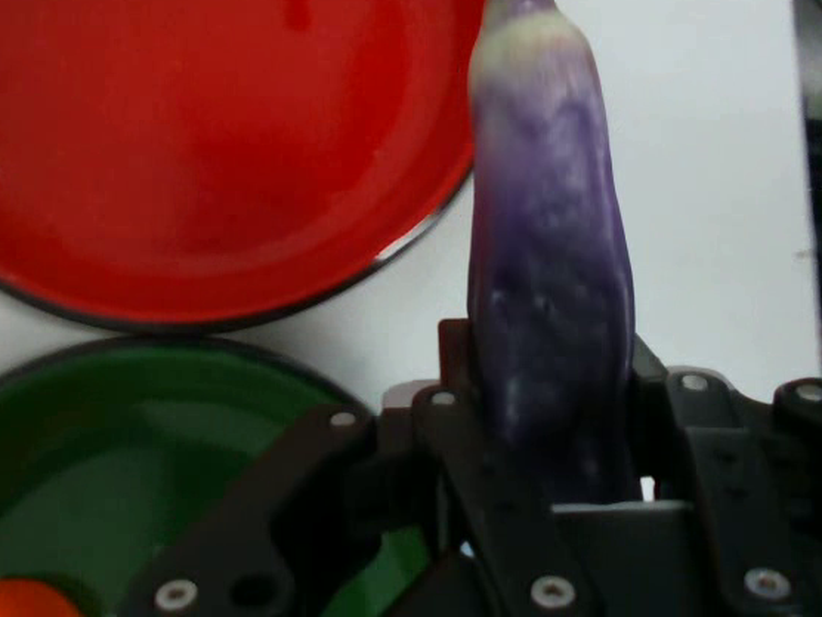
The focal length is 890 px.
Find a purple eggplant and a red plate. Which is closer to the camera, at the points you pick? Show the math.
Purple eggplant: at (552, 305), depth ~ 15.7 cm
Red plate: at (192, 114), depth ~ 34.1 cm
Compare the depths: 15.7 < 34.1
Closer: purple eggplant
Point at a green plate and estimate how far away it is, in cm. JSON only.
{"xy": [82, 460], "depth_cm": 32.1}
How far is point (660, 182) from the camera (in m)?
0.360
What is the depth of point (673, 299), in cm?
35.2
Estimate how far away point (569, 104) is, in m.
0.153
